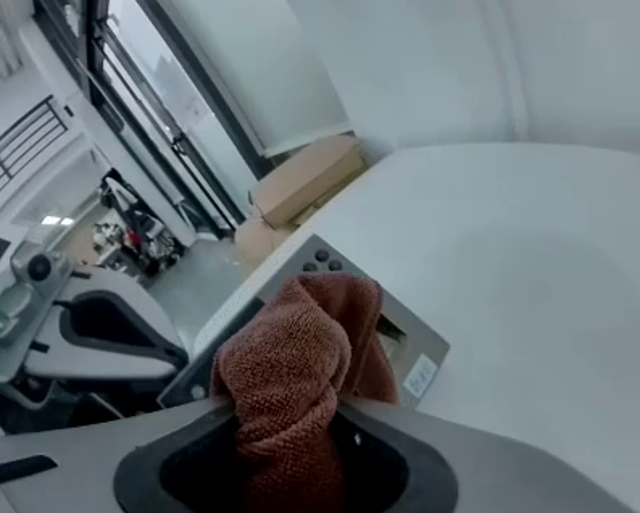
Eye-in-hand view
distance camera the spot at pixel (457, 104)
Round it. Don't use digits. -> Forty-two centimetres.
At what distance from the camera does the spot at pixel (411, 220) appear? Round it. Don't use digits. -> Thirty-four centimetres.
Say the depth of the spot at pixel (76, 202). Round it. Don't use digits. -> Two hundred ninety-three centimetres.
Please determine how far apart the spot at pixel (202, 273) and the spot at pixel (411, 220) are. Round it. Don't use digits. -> Two hundred sixty-four centimetres.
